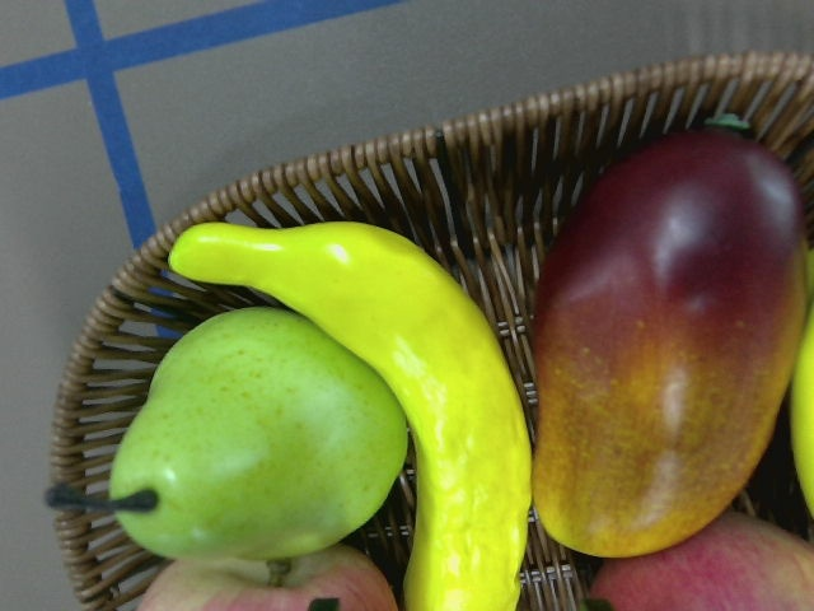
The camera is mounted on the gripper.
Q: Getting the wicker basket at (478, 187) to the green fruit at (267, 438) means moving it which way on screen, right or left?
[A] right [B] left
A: [B] left
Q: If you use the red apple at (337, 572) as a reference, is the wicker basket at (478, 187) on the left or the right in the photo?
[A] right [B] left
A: [A] right
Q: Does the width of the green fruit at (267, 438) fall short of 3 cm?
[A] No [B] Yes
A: [A] No
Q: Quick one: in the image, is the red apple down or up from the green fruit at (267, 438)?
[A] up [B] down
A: [B] down
